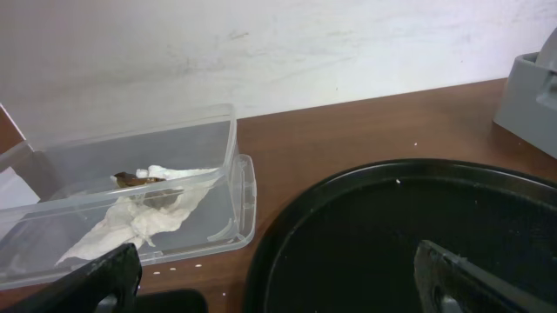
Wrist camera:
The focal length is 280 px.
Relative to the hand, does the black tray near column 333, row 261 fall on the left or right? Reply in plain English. Right, judging by the image.
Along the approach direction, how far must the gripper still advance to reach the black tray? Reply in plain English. Still 13.9 cm.
